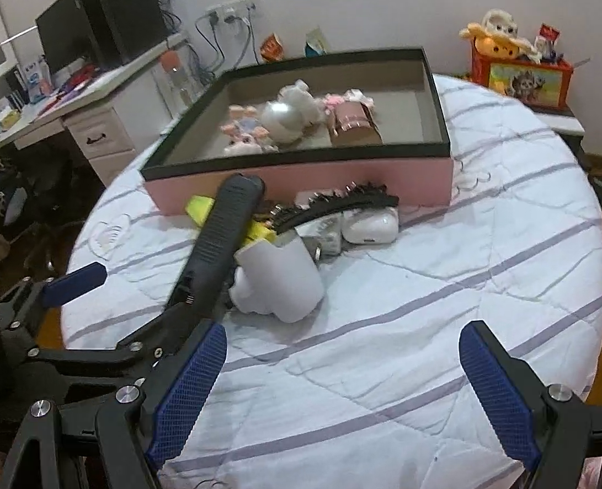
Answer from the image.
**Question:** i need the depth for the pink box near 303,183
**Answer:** 0.275 m

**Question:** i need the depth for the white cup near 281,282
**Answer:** 0.199 m

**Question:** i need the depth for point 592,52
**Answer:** 0.774 m

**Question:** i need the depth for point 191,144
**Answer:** 0.380 m

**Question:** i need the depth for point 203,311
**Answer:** 0.218 m

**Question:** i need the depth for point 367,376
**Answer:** 0.184 m

